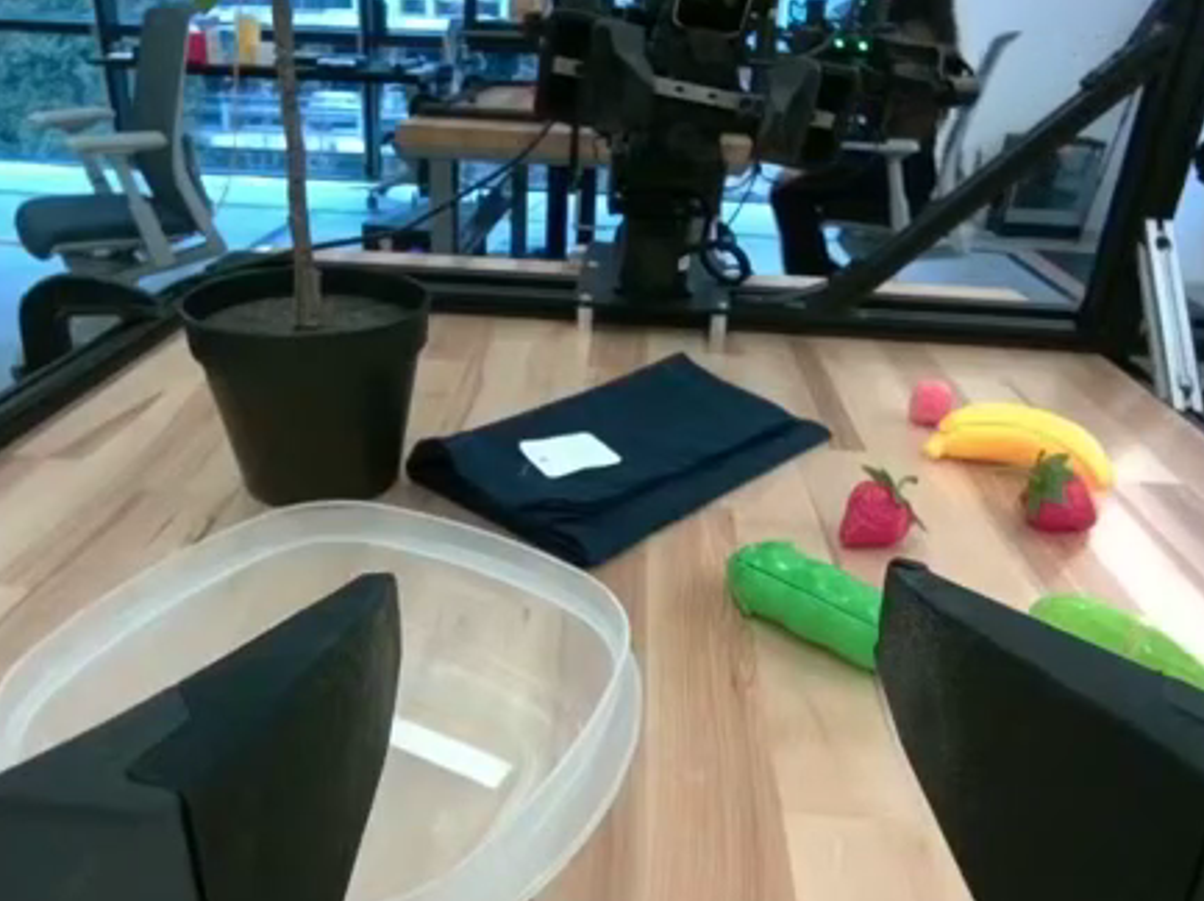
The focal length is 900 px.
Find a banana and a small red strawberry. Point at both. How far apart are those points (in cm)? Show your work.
Banana: pixel (999, 432), depth ≈ 51.4 cm
Small red strawberry: pixel (877, 515), depth ≈ 43.2 cm
Difference across the image ≈ 10.9 cm
Depth difference = 51.4 − 43.2 = 8.2 cm
Straight-line distance = √(difference across the image² + depth difference²) = √(10.9² + 8.2²) = 13.6 cm
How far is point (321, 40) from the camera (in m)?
4.271
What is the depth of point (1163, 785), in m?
0.061
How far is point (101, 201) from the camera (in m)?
2.830
